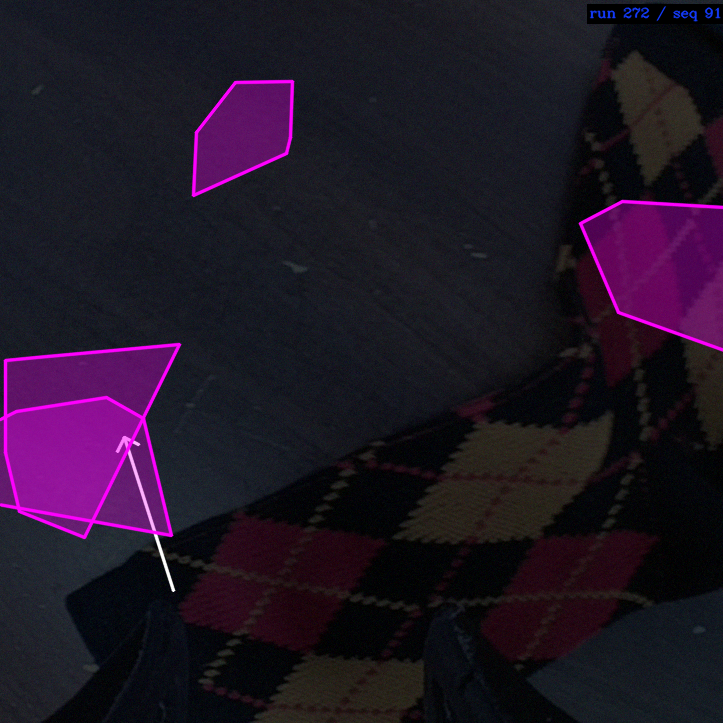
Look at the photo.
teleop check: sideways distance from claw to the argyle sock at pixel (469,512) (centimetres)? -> Right: 3.9 cm
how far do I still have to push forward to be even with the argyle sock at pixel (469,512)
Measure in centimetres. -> Approximately 2.5 cm
